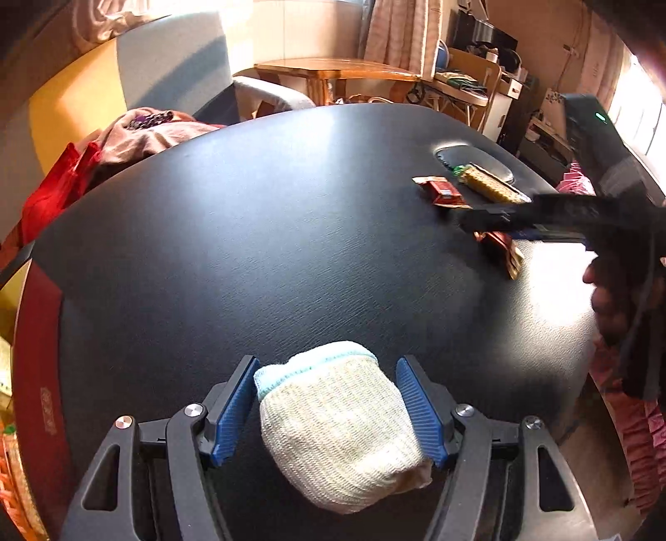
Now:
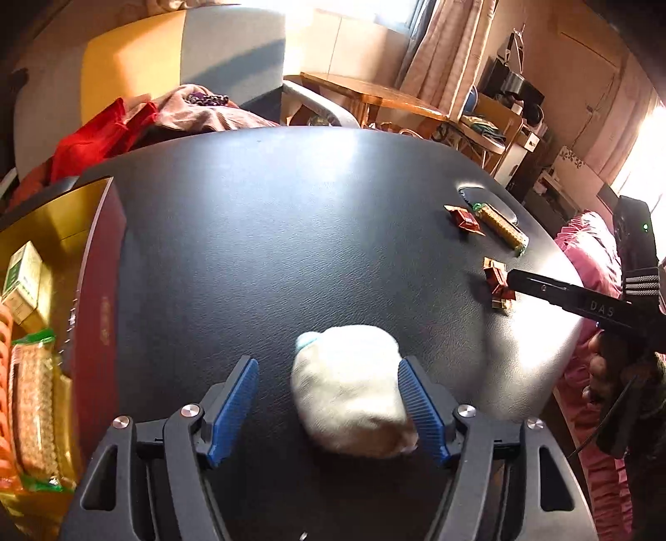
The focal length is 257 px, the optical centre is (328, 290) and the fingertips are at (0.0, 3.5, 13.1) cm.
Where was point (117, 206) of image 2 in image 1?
[44, 282]
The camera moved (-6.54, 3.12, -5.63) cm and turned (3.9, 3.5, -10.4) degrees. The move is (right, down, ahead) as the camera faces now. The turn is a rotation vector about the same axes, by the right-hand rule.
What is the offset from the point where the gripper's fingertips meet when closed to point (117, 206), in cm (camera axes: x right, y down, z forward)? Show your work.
Same point in image 1: (44, 282)
Lens distortion: too large to triangulate
Depth ≈ 16.1 cm
Right of the camera ≈ -18.8 cm
Down from the camera ≈ -7.5 cm
From the fingertips = (right, down, depth) − fingertips = (-18.8, -7.5, 16.1) − (0.0, 3.5, 13.1) = (-18.8, -11.0, 3.0) cm
Between the fingers? no
